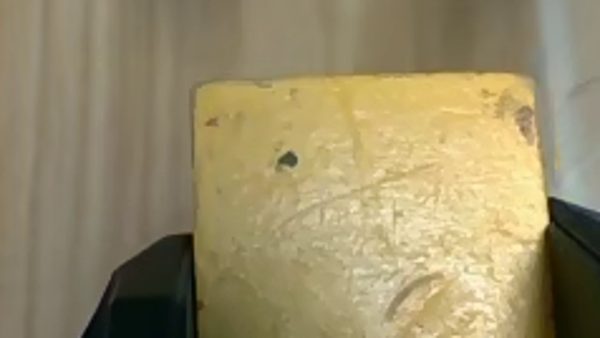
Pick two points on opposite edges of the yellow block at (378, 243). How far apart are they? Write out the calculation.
Actual size ≈ 4.1 cm
Edge pixels: (195, 250), (548, 237)
Apparent size = √((548 − 195)² + (250 − 237)²) = 353 px
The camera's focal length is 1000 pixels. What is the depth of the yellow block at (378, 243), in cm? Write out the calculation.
Distance from the camera = focal length × actual size / apparent size = 1000 × 4.1 / 353 = 11.6 cm
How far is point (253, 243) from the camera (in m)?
0.116
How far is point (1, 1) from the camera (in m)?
0.285
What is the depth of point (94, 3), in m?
0.281
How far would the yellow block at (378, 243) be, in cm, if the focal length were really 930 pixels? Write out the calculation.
Distance from the camera = focal length × actual size / apparent size = 930 × 4.1 / 353 = 10.8 cm
